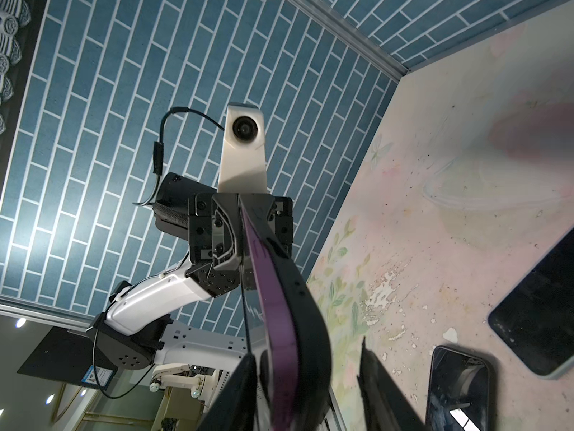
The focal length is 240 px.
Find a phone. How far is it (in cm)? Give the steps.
Location: (457, 409)
Endpoints: (428, 387), (490, 392)
Apparent span = sqrt((490 - 428)**2 + (392 - 387)**2) = 62 px
Physical span ~ 7.3 cm
Distance from the camera = focal length * physical span / apparent span = 240 * 7.3 / 62 = 28.3 cm
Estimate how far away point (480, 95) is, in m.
0.420
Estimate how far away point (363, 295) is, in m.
0.518
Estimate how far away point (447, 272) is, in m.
0.362
